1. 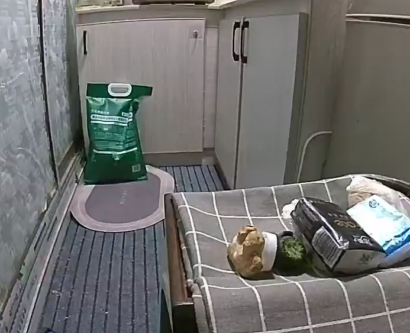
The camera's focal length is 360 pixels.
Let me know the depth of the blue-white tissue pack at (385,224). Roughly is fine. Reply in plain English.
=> From the viewpoint of this photo, the blue-white tissue pack at (385,224) is 12 inches away.
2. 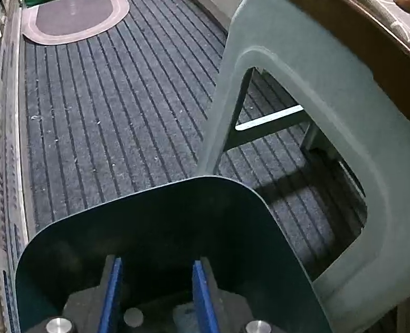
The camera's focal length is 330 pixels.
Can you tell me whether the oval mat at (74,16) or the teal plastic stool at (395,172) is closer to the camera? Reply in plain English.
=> Of the oval mat at (74,16) and the teal plastic stool at (395,172), the shallower in depth is the teal plastic stool.
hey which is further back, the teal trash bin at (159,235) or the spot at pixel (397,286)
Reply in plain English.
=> In this photo, of the teal trash bin at (159,235) and the spot at pixel (397,286), the more distant one is the teal trash bin at (159,235).
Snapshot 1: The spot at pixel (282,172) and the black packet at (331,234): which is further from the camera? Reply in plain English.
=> Between the spot at pixel (282,172) and the black packet at (331,234), the more distant from the lens is the spot at pixel (282,172).
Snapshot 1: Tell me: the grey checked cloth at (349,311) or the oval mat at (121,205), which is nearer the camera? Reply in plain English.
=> Between the grey checked cloth at (349,311) and the oval mat at (121,205), the one that comes first in depth is the grey checked cloth.
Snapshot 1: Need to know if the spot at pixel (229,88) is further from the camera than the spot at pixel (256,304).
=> yep
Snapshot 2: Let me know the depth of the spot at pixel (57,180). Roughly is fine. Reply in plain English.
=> The z-distance from the camera to the spot at pixel (57,180) is 24 inches.
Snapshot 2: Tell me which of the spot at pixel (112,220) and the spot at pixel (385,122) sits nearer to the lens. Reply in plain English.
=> Measured from the camera, the closer of the spot at pixel (112,220) and the spot at pixel (385,122) is the spot at pixel (385,122).
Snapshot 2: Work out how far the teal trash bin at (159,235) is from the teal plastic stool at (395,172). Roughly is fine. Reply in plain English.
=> Between the teal trash bin at (159,235) and the teal plastic stool at (395,172), the distance is 9 inches.
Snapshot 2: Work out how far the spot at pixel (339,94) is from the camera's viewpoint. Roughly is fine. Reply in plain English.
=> The spot at pixel (339,94) appears at a camera distance of 7 inches.
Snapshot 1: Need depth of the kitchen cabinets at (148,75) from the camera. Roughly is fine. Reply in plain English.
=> Measured from the camera, the kitchen cabinets at (148,75) is 59 inches away.
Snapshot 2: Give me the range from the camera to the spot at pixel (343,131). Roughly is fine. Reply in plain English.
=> Looking through the camera, the spot at pixel (343,131) is about 8 inches away.
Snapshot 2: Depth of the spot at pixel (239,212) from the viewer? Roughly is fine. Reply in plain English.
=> Relative to the camera, the spot at pixel (239,212) sits at a depth of 12 inches.
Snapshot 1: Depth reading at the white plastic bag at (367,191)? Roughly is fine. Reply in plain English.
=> From the lens, the white plastic bag at (367,191) is about 14 inches away.
